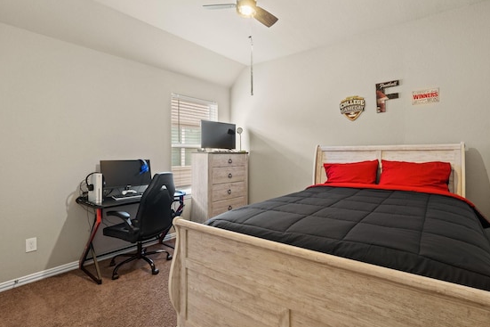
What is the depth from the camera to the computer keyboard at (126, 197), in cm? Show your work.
Edge pixels: (111, 198), (142, 194)
True size parallel to the image plane ≈ 34.1 cm
Size in pixels = √((142 − 111)² + (198 − 194)²) = 31 px
Focal length ≈ 260 px
Distance from the camera = focal length × true size ÷ size in pixels = 260 × 34.1 ÷ 31 = 286.0 cm
